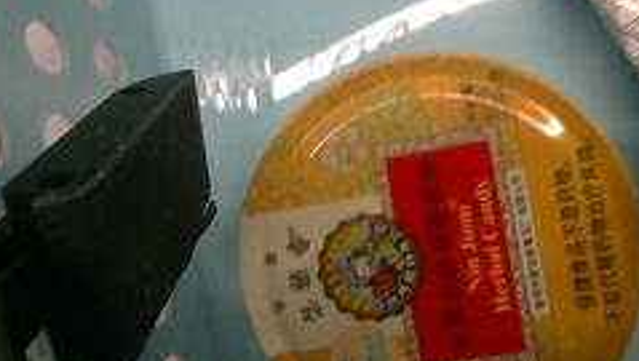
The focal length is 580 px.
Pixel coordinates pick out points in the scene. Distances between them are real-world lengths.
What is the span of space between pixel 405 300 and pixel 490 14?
6.1 centimetres

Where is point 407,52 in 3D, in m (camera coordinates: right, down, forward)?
(0.019, -0.027, 0.121)

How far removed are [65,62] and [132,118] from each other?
0.103 ft

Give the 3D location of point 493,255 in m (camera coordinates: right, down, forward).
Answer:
(0.029, 0.013, 0.095)

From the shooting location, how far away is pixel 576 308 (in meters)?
0.09

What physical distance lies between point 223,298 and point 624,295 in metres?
0.08

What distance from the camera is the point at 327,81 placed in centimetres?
12.4

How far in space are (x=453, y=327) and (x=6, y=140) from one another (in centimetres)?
7.4

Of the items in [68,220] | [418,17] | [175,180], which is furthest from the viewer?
[418,17]

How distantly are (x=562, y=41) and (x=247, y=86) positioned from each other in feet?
0.22

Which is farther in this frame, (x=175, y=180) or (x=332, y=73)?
(x=332, y=73)

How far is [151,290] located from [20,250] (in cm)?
1.9

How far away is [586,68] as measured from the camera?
112 mm

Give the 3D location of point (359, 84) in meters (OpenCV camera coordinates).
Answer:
(0.007, -0.017, 0.101)

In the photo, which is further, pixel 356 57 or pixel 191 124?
pixel 356 57

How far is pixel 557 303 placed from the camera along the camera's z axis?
9.3cm

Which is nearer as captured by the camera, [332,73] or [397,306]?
[397,306]

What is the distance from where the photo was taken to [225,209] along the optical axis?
0.422 ft

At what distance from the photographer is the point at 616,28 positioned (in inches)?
3.88

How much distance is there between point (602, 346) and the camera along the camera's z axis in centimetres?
9.1

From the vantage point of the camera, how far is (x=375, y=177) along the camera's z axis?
0.329 feet

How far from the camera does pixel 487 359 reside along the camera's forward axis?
0.10 metres

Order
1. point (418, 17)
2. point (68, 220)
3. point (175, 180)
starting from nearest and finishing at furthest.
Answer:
1. point (68, 220)
2. point (175, 180)
3. point (418, 17)
